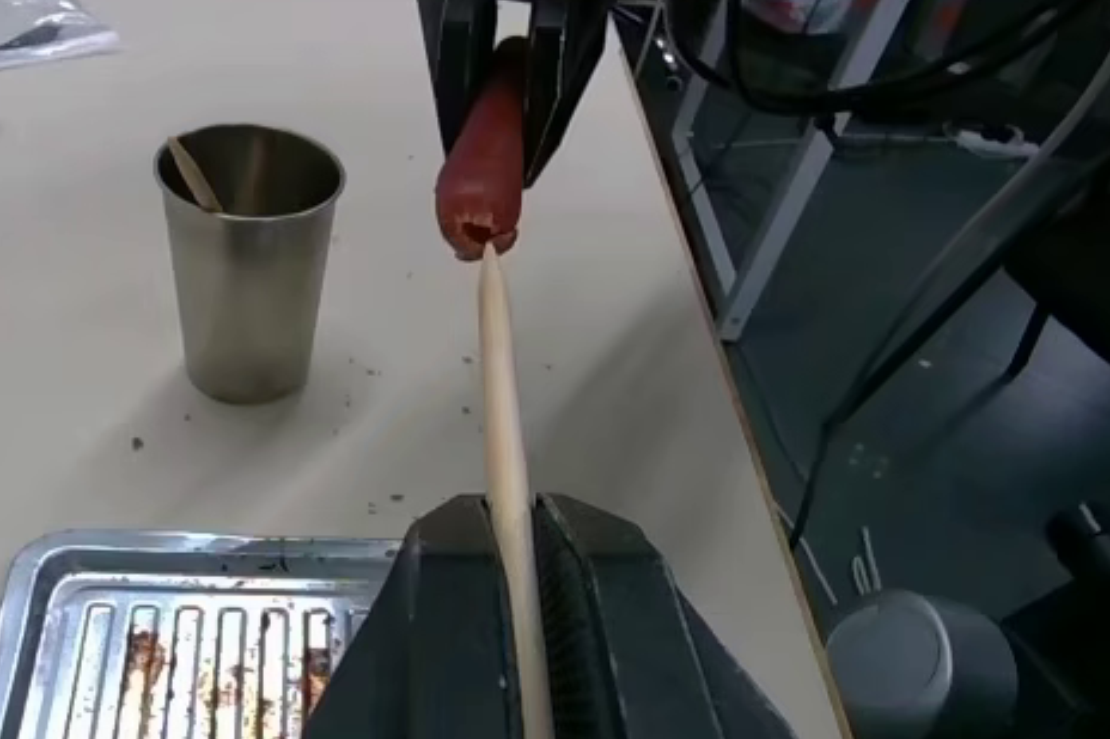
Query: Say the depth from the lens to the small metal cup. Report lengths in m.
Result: ~0.290 meters
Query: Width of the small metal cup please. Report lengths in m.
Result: ~0.049 meters
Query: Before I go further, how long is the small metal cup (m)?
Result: ~0.093 meters
